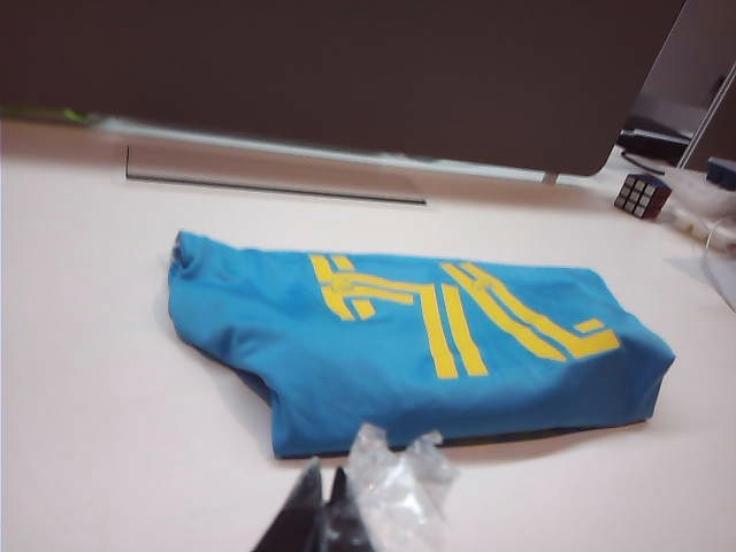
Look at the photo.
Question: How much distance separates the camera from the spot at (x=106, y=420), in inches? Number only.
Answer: 12.1

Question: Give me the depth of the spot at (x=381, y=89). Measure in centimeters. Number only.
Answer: 73.7

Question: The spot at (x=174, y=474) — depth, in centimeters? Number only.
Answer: 28.9

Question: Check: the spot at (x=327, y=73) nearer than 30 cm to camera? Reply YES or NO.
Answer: NO

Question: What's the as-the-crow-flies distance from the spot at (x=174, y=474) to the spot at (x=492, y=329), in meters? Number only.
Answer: 0.266

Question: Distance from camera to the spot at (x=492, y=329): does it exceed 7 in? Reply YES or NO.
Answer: YES

